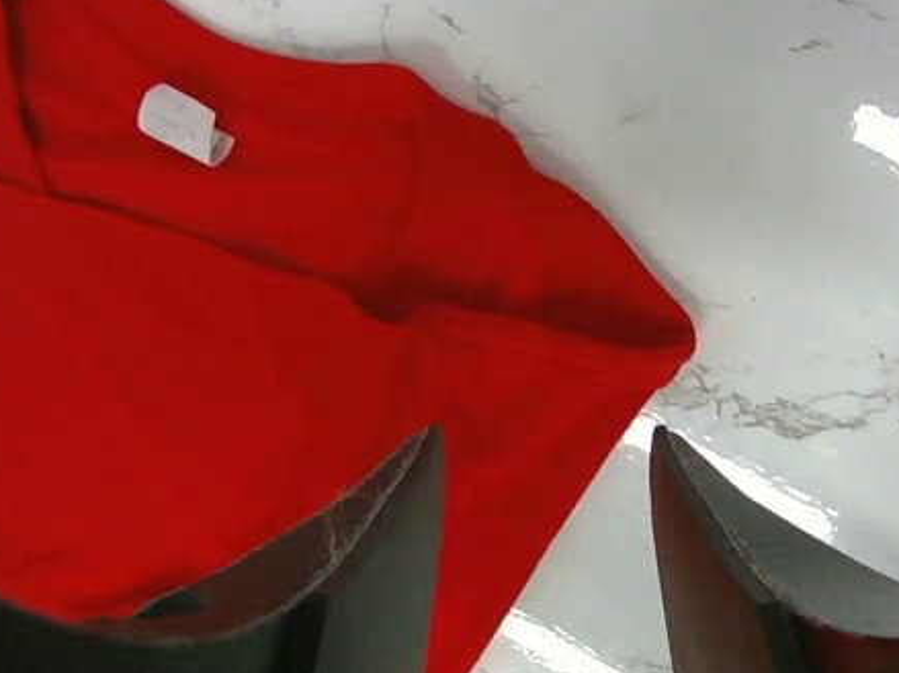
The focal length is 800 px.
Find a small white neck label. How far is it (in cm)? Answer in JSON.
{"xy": [179, 121], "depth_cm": 22.7}
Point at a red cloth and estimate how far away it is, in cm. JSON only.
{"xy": [164, 348], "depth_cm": 25.6}
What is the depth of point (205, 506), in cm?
27.0
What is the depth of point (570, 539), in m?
0.249
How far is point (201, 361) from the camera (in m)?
0.254
